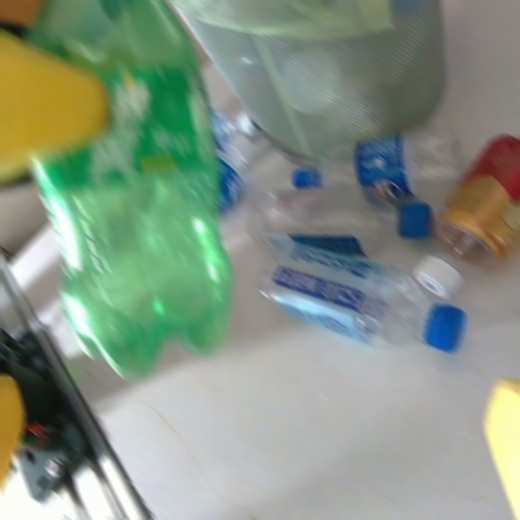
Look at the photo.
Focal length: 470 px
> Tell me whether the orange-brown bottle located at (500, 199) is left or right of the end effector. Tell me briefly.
That's right.
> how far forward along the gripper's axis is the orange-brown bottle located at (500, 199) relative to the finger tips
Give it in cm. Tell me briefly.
Roughly 24.6 centimetres.
